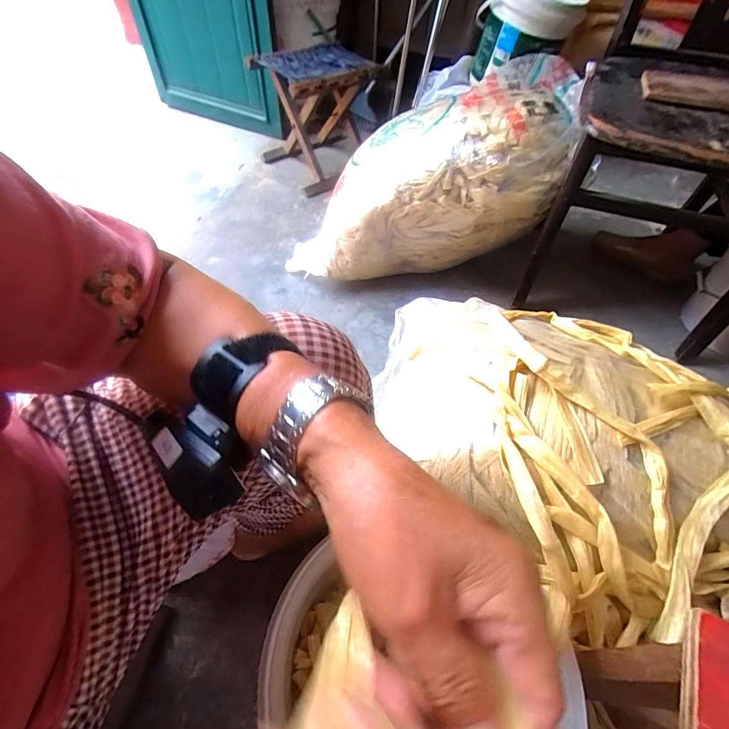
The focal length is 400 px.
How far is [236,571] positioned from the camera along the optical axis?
1.965 feet

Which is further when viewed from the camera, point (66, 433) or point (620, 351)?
point (620, 351)

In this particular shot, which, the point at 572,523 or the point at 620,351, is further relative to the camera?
the point at 620,351

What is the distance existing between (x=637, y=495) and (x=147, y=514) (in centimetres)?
50.0

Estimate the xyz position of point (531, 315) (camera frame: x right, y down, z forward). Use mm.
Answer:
(290, -86, 699)

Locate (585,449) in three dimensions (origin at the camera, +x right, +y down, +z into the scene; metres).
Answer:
(0.263, 0.101, 0.479)

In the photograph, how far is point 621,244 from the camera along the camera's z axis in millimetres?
1101

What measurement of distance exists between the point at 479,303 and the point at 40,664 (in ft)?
2.411

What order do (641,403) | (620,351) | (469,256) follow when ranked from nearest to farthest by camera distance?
(641,403) → (620,351) → (469,256)

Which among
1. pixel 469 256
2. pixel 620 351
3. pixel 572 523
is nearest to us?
pixel 572 523

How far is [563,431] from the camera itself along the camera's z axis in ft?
1.592

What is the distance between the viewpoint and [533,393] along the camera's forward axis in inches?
20.90

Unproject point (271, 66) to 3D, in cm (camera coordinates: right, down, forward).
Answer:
(-24.5, -78.3, 105.7)

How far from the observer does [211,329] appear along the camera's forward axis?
0.759 ft

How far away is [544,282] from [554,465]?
67.1 cm

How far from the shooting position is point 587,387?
53.1cm

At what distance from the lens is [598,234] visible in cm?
110.3

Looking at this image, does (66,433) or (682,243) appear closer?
(66,433)

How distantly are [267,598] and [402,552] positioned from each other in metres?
0.539

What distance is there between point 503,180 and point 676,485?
56.6 centimetres

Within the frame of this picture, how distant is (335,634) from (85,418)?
25.9 centimetres

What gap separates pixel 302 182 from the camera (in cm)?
128.4

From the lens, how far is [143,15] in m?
1.320
